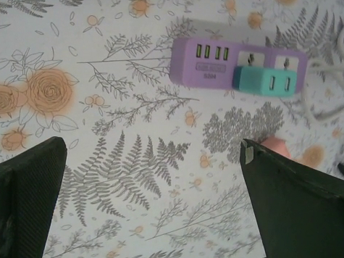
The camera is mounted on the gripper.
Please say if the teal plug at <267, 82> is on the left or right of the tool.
right

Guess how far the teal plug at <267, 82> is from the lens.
25.5 centimeters

